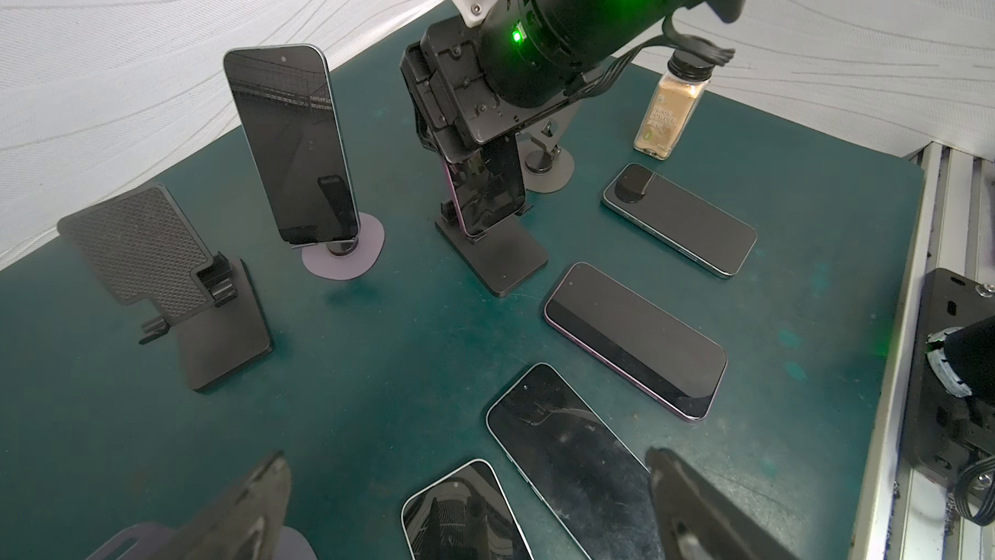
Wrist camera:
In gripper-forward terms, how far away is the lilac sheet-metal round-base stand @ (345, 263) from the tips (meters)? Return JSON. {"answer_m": 0.276}
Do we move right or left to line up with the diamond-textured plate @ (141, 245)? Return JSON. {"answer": "left"}
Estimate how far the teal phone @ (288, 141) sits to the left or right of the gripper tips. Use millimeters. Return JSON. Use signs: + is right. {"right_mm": -134}
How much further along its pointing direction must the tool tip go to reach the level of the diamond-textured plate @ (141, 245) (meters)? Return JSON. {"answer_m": 0.188}
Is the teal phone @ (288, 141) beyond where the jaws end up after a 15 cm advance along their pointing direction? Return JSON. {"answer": true}
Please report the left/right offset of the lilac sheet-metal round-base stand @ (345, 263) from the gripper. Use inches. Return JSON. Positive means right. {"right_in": -4.7}
